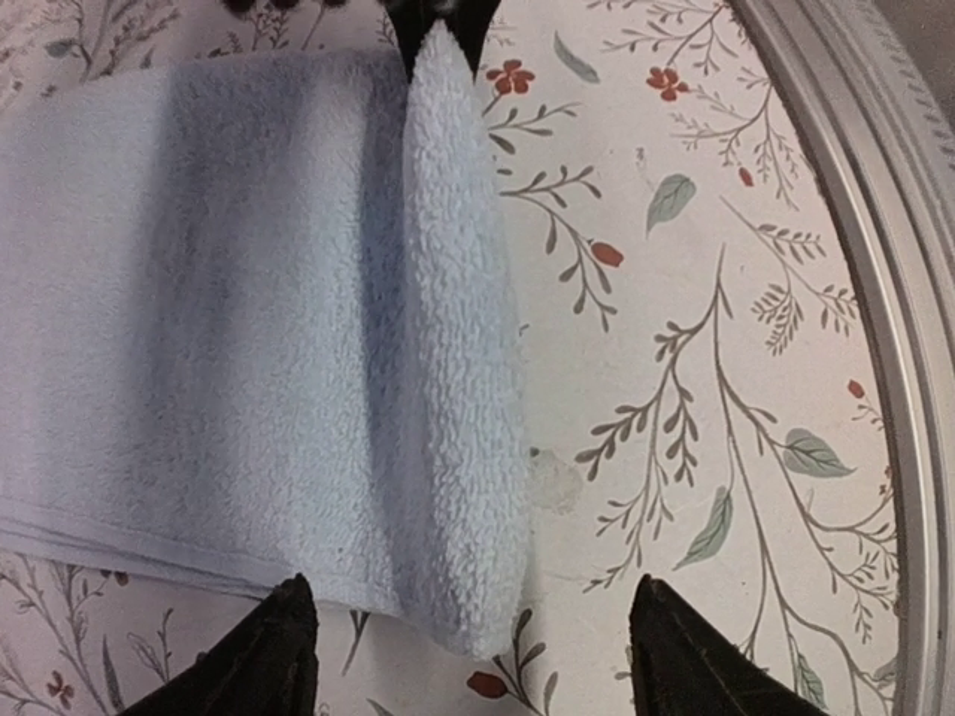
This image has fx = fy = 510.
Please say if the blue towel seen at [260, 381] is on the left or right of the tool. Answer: left
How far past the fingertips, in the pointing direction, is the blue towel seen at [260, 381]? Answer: 0.060 meters
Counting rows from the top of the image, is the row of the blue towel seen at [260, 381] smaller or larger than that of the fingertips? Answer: smaller
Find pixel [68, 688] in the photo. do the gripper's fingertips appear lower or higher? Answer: higher
